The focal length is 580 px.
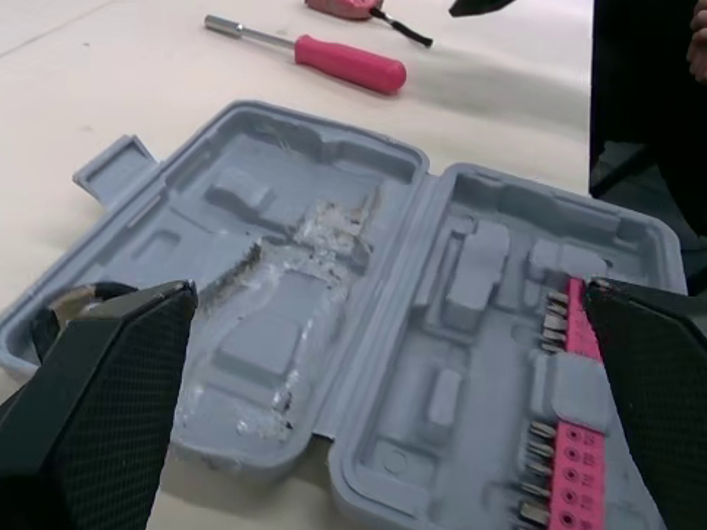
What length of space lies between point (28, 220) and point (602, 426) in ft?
0.862

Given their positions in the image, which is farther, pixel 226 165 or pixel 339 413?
pixel 226 165

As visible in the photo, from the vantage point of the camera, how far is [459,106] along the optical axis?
0.404 metres

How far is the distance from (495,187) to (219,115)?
0.500 feet

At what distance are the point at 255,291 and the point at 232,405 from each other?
0.180 feet

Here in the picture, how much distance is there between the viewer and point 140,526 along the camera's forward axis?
7.7cm

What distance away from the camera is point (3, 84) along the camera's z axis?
35.6cm

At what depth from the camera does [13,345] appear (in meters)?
0.200

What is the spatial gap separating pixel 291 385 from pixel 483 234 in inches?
4.72

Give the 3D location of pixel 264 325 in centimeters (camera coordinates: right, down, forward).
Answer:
(-3.6, 2.4, 23.1)

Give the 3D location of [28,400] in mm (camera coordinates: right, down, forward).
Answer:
(-36, 15, 62)

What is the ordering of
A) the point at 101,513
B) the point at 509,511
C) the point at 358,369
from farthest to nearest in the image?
the point at 358,369
the point at 509,511
the point at 101,513

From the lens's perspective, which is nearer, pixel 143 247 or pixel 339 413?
pixel 339 413

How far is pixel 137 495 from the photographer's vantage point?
0.076m

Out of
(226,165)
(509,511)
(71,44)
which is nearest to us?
(509,511)

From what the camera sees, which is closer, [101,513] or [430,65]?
[101,513]

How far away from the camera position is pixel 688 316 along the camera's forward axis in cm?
7.5

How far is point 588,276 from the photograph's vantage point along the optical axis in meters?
0.257

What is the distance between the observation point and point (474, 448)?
201 millimetres

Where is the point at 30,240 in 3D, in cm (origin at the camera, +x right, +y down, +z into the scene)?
(-15.0, -1.1, 26.0)

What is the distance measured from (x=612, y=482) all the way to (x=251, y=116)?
25.1cm

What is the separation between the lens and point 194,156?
0.950 ft

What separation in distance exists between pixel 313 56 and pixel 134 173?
0.202 m
